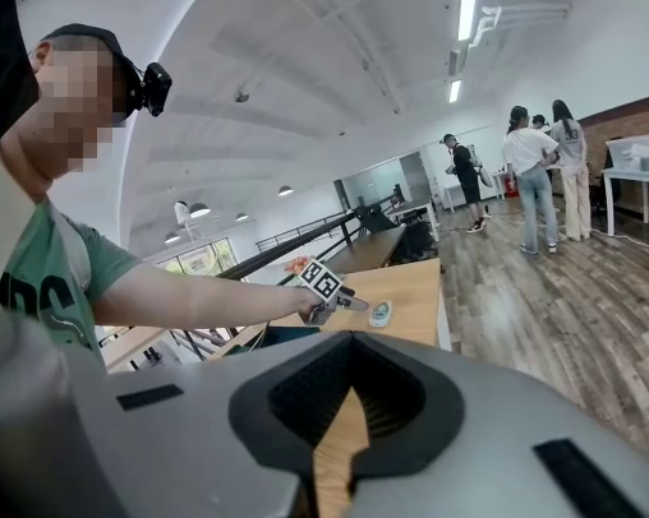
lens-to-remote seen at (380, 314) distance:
0.58 metres
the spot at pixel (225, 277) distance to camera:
1.00 metres
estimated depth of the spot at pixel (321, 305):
0.49 metres
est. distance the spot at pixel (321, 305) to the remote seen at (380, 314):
0.21 metres
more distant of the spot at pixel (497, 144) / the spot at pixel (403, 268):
the spot at pixel (497, 144)
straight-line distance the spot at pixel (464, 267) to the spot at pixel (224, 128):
4.93 metres
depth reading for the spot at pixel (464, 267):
1.93 metres
